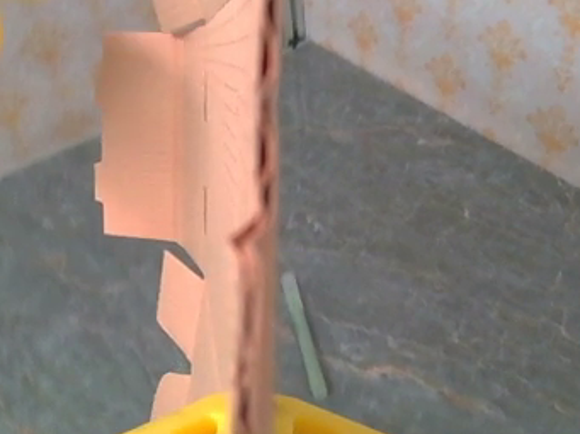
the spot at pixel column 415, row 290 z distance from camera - 56.0 centimeters
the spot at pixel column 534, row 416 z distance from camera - 46.9 centimeters
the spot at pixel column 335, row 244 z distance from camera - 60.8 centimeters
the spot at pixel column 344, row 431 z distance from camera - 8.1 centimeters
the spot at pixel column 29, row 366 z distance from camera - 53.5 centimeters
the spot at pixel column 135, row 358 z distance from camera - 53.4 centimeters
